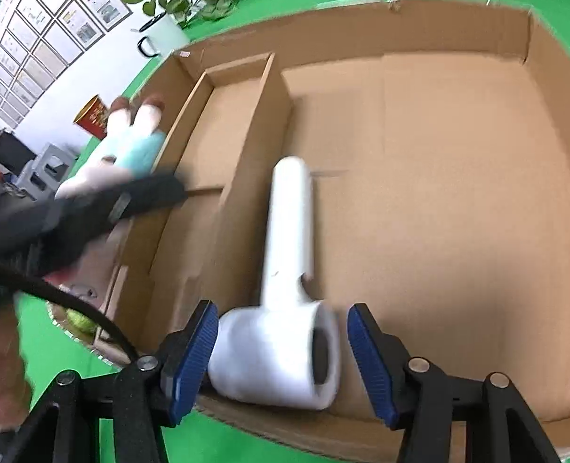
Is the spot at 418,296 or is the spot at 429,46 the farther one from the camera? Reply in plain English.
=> Comparing the spot at 418,296 with the spot at 429,46, the object at greater depth is the spot at 429,46.
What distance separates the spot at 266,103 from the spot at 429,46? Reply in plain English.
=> The spot at 266,103 and the spot at 429,46 are 181 mm apart.
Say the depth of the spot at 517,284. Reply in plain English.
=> The scene depth at the spot at 517,284 is 116 mm.
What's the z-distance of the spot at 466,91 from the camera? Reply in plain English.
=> Seen from the camera, the spot at 466,91 lies at a depth of 181 mm.
